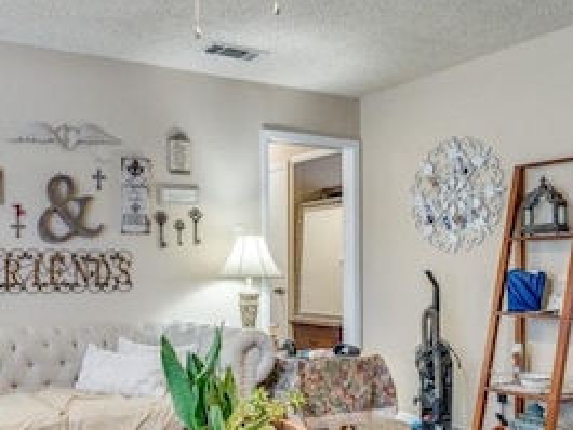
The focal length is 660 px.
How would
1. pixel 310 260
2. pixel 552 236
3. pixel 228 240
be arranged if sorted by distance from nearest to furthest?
pixel 552 236 < pixel 228 240 < pixel 310 260

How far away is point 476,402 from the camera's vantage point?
4.12m

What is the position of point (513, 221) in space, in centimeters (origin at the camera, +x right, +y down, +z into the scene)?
(135, 6, 426)

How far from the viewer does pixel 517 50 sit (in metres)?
4.45

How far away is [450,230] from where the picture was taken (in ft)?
15.6

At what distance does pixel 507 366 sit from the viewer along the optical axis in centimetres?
439

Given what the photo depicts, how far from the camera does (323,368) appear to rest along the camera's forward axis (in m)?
3.73

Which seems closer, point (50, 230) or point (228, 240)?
point (50, 230)

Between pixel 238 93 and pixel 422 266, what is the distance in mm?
1831

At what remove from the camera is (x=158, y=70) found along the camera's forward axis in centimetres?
448

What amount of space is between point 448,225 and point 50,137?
2.74m

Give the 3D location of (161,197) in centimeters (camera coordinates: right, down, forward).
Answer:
(-86, -11, 440)

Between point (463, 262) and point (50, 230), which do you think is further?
point (463, 262)

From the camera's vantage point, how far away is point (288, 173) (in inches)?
277

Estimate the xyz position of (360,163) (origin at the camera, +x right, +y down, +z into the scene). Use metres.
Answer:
(0.56, -0.40, 5.53)

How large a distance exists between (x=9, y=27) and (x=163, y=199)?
144cm

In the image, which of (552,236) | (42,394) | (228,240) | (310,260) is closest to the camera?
(42,394)

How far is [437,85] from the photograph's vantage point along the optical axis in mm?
4945

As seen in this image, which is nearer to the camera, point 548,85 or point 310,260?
point 548,85

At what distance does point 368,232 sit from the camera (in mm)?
5393

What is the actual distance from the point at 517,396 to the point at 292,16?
2.49 metres

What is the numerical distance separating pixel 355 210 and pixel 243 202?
1.07 m

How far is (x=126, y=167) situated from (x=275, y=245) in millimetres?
1978
